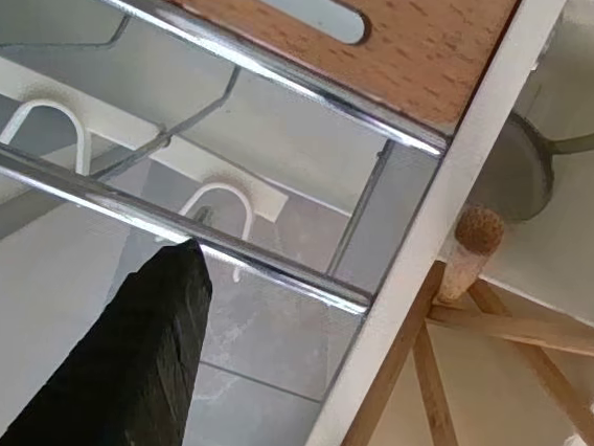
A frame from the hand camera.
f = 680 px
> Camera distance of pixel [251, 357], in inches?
29 in
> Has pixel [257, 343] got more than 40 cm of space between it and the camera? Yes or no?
yes
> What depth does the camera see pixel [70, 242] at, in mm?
484 mm
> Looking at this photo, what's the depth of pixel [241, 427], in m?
0.76 m
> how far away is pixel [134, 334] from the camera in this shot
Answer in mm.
99 mm
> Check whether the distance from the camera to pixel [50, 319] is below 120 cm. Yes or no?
yes
